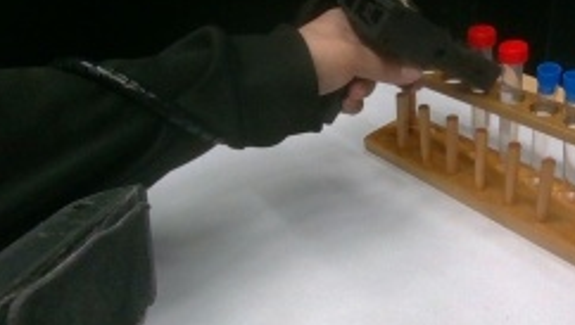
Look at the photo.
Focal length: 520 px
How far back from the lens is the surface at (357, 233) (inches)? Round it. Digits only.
17

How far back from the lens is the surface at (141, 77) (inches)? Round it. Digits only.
13

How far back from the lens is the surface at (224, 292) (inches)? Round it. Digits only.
16

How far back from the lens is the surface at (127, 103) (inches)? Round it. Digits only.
13

